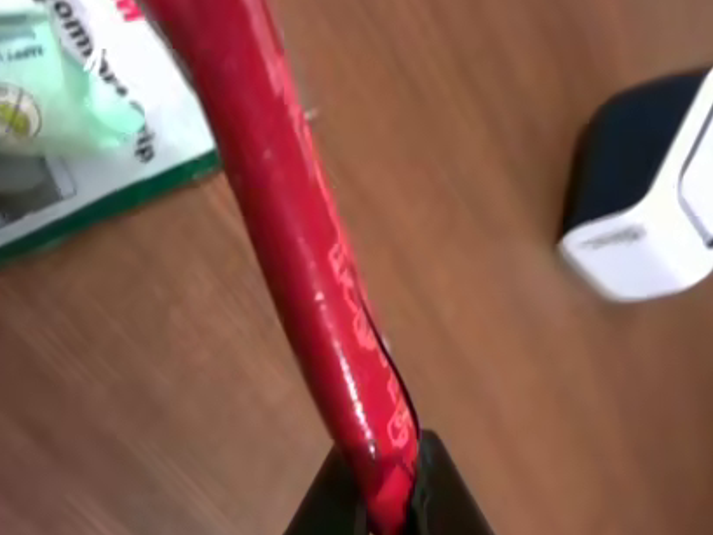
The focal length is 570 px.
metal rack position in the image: metal rack not visible
thin red packet position in the image: [276, 182]
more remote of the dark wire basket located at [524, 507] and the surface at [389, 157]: not in this picture
est. distance the surface at [232, 488] to the surface at [251, 521]: 1.3 centimeters
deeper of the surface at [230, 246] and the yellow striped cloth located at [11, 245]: can't see any yellow striped cloth
